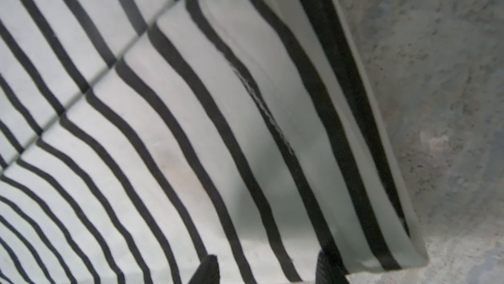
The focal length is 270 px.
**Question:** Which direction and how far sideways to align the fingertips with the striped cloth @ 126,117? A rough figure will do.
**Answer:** Left by 5 cm

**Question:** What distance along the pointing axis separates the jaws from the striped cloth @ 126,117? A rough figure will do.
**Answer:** 3 cm

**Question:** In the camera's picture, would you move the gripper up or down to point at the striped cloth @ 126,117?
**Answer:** Up

